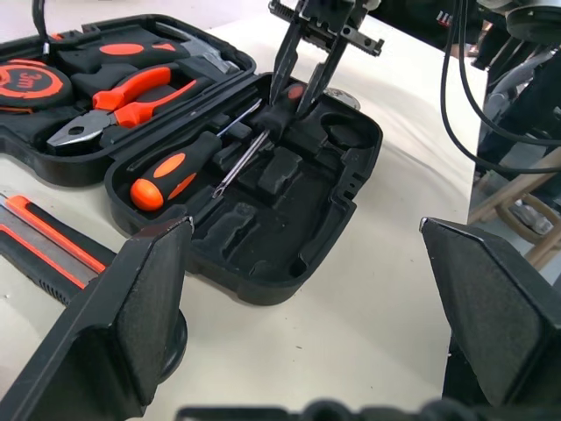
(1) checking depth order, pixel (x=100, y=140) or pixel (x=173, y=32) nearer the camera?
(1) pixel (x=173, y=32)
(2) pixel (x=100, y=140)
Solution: 2
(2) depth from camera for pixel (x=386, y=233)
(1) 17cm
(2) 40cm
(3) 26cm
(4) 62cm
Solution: 3
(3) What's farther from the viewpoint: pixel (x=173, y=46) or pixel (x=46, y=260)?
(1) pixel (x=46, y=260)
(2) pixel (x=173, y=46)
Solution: 2
